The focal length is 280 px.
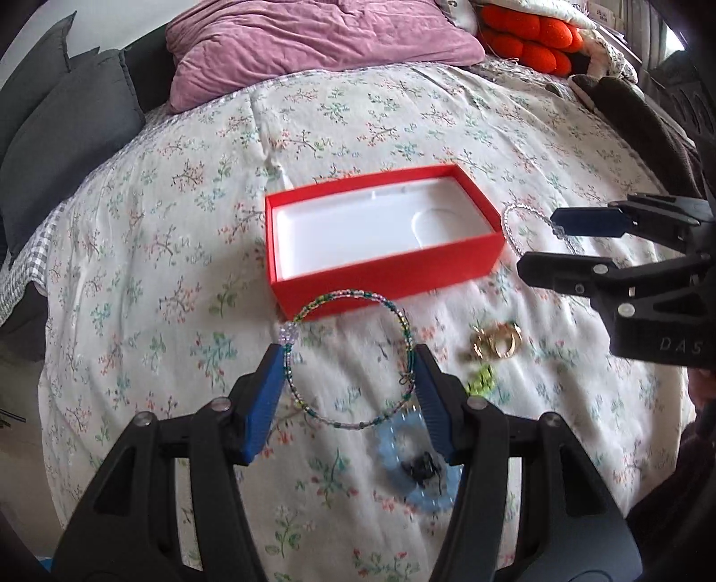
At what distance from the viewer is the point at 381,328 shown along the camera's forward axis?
0.666 feet

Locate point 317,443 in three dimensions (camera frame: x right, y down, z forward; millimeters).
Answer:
(-19, 109, 161)

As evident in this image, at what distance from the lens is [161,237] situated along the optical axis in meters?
0.270

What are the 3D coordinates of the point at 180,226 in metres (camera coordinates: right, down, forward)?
(-0.191, -0.064, 0.273)

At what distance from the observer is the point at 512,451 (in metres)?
0.060

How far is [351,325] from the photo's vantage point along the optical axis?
0.207m

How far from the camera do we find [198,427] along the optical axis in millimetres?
62

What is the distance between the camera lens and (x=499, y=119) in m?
0.353

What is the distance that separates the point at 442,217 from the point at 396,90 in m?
0.296

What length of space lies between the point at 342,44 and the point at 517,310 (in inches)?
24.53

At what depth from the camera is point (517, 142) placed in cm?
31.8

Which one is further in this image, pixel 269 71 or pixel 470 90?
pixel 269 71

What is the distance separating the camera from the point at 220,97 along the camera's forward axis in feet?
1.458

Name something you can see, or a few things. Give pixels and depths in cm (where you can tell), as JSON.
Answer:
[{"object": "pale blue bracelet", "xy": [416, 474]}, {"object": "gold rings", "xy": [496, 342]}, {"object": "open red box", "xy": [384, 269], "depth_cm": 17.9}]

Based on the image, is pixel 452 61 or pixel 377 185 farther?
pixel 452 61

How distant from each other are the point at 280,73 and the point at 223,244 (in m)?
0.454

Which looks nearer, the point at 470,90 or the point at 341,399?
the point at 341,399

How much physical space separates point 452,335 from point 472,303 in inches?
1.35
